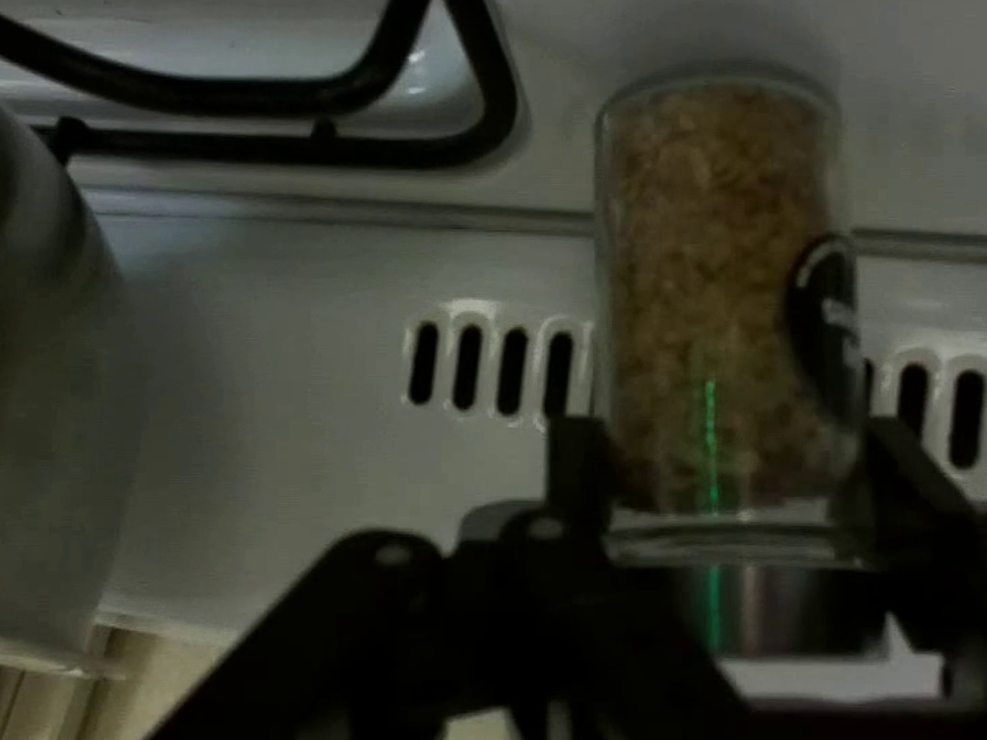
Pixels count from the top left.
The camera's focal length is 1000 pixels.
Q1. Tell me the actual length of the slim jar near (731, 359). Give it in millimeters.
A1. 81

